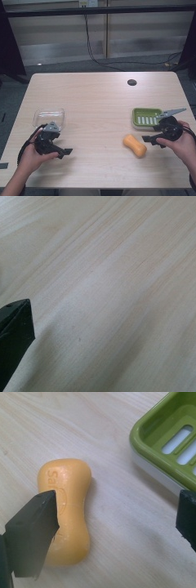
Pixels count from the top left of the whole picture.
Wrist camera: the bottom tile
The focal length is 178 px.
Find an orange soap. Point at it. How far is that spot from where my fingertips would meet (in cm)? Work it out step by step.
Where the fingertips would meet: pixel (115, 500), depth: about 11.2 cm
Orange soap: pixel (64, 510), depth: about 13.7 cm
Forward = object depth - fingertip depth = 13.7 - 11.2 = 2.5 cm
Right of the fingertips: about -3.7 cm
Down from the fingertips: about 1.0 cm
Straight-line distance = sqrt(forward^2 + right^2 + down^2) = sqrt(2.5^2 + (-3.7)^2 + 1.0^2) = 4.6 cm
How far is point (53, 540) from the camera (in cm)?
12.9
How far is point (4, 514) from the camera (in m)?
0.18
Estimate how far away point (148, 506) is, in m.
0.16
